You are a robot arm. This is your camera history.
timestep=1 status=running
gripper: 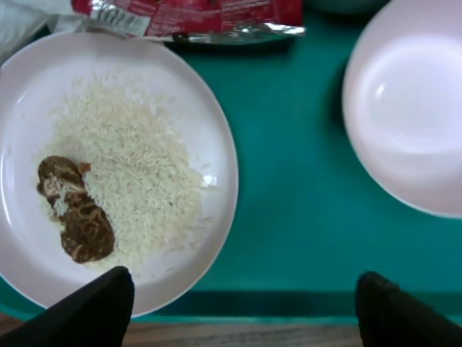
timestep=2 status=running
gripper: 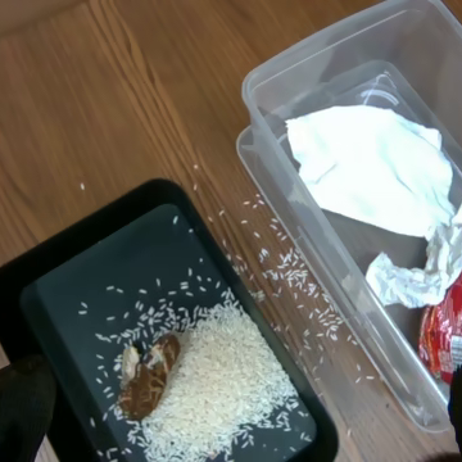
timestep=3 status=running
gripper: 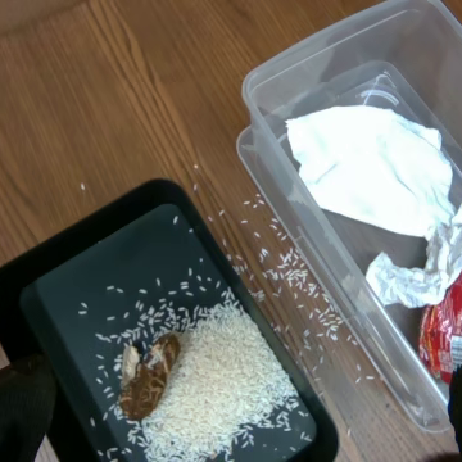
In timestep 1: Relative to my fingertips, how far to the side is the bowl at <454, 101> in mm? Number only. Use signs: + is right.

+129

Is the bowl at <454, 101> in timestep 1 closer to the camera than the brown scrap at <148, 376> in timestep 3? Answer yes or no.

yes

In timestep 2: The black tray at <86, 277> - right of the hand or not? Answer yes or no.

no

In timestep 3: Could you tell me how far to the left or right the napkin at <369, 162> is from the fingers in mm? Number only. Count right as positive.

+108

